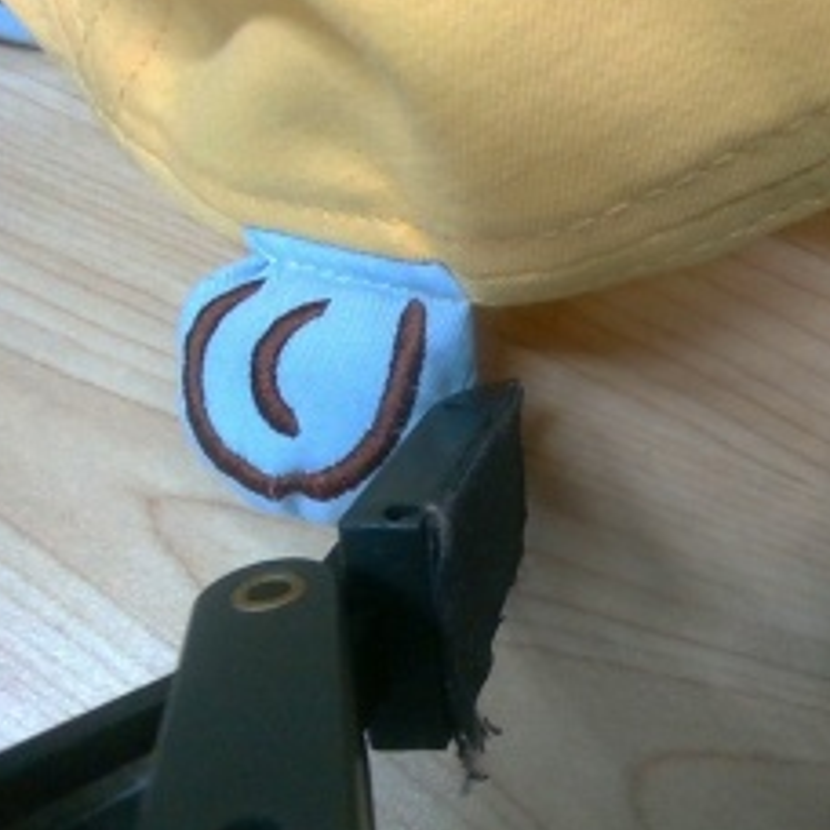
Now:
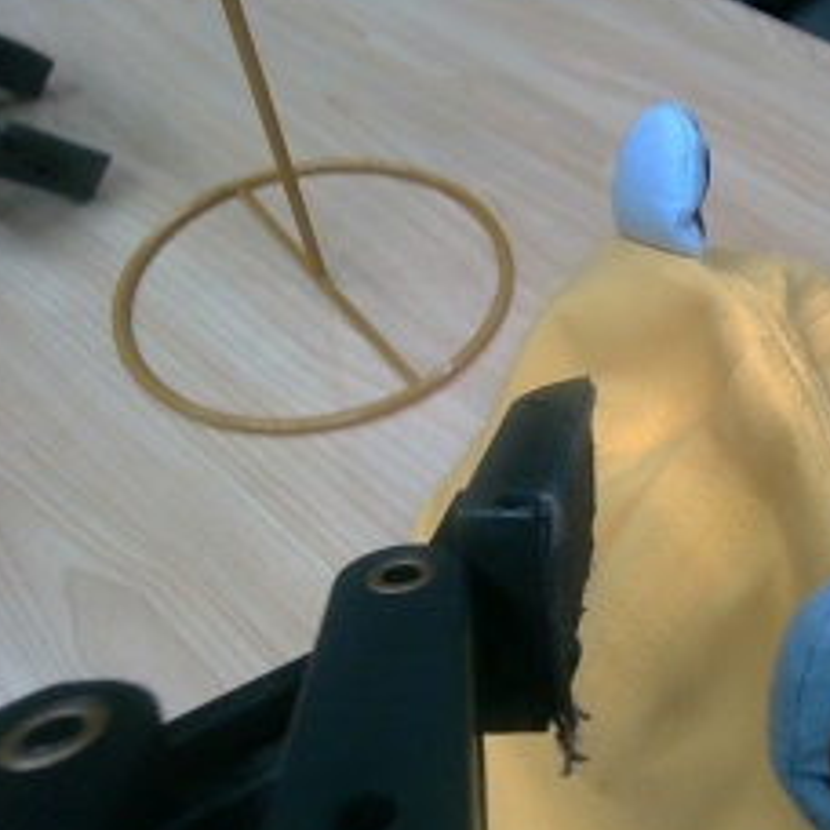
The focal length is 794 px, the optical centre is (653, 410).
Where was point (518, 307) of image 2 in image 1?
out of view
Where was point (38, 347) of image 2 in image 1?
out of view
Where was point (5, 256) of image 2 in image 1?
out of view
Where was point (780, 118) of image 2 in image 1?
out of view
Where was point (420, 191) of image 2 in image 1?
out of view
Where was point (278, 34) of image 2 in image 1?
out of view
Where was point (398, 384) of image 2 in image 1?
out of view
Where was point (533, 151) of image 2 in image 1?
out of view
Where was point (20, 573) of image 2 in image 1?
out of view
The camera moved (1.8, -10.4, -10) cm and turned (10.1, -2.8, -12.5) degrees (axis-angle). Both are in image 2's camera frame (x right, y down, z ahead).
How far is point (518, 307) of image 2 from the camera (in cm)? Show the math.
In image 1: out of view, so can't triangulate
Depth by eye ≈ 33.8 cm
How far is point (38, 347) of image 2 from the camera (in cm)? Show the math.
In image 1: out of view, so can't triangulate
Depth by eye ≈ 30.4 cm
